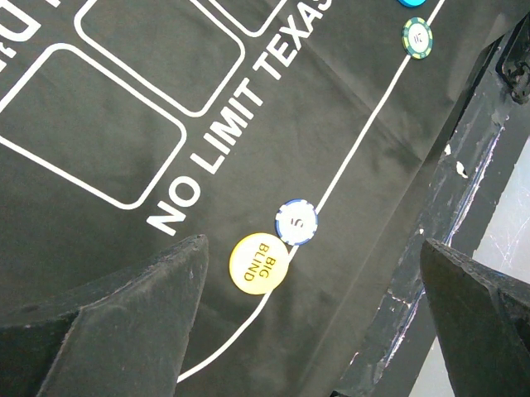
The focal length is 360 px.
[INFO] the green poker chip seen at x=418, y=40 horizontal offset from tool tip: 10.4 cm to the right
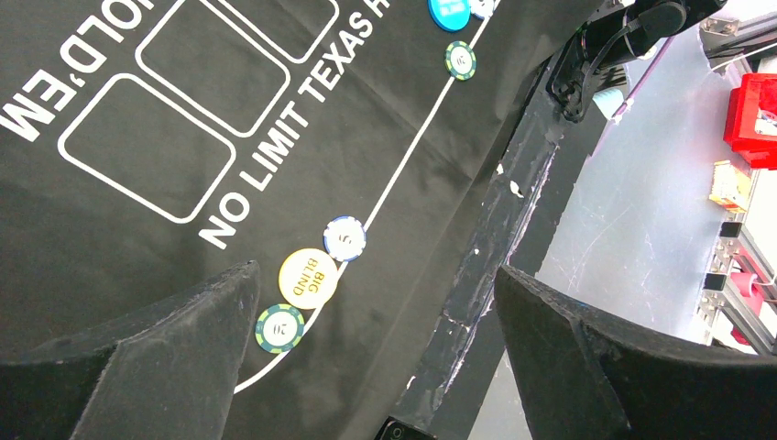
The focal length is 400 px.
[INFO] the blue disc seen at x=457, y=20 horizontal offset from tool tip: 8.1 cm to the right
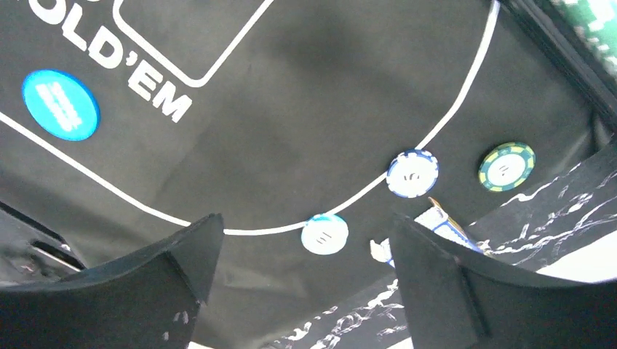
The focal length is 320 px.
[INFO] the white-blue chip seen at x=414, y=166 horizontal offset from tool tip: 8.6 cm to the right
